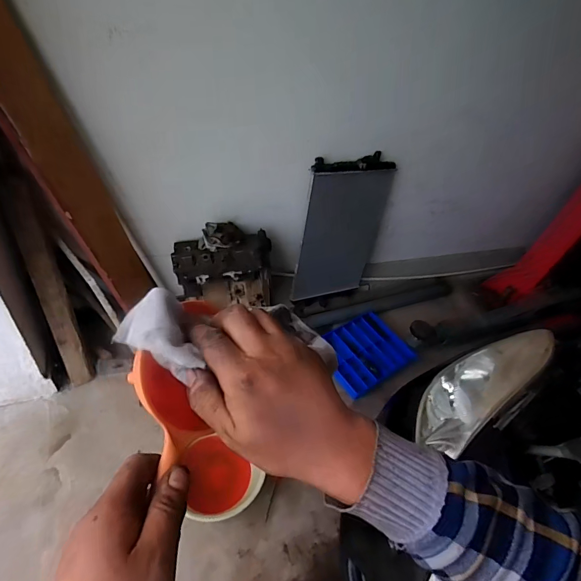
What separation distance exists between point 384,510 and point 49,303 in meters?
1.402

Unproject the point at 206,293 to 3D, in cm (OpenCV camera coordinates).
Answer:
(-36.1, 1.4, 158.6)

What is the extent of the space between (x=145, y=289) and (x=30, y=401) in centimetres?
64.3

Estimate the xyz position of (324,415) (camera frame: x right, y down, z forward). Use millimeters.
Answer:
(24, 88, 258)

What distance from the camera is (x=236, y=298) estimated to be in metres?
1.638

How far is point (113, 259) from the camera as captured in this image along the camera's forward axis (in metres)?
1.275

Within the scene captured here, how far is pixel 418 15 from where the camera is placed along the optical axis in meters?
1.412

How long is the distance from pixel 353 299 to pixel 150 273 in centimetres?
108.1

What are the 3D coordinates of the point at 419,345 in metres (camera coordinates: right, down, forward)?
(0.672, 0.287, 1.922)

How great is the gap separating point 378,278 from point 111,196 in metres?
1.406

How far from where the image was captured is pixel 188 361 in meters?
0.269

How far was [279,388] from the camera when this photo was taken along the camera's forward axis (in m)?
0.256

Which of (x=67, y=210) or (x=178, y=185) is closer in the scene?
(x=67, y=210)

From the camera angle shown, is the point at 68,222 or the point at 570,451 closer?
the point at 570,451

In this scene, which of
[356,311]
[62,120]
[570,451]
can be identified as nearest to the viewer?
[570,451]

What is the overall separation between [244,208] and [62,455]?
3.769 feet

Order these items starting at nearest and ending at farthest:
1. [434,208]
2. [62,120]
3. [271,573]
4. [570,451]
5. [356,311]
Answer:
[570,451] → [62,120] → [271,573] → [434,208] → [356,311]

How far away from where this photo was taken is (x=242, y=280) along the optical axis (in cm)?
158.3

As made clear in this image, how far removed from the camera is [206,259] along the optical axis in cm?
148.2

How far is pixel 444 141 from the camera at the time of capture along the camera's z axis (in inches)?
66.04

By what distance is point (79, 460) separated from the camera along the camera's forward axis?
4.264 ft

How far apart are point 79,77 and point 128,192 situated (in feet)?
1.284

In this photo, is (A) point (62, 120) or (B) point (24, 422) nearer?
(A) point (62, 120)
